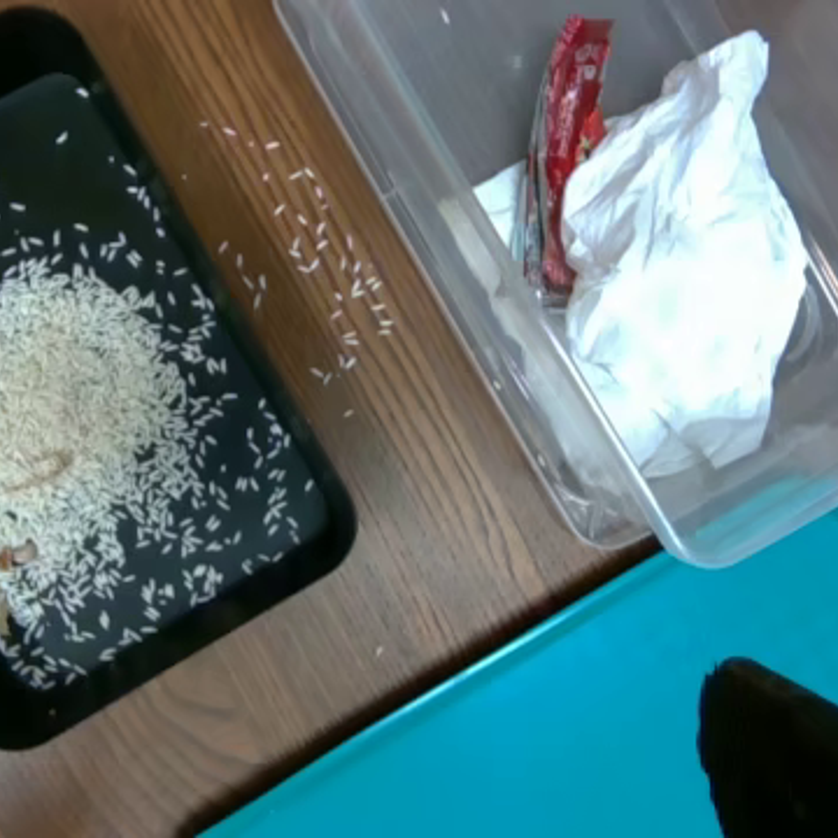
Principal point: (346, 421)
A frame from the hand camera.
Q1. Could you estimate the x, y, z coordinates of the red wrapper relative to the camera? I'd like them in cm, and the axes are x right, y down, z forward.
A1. [9.9, -12.8, 34.1]

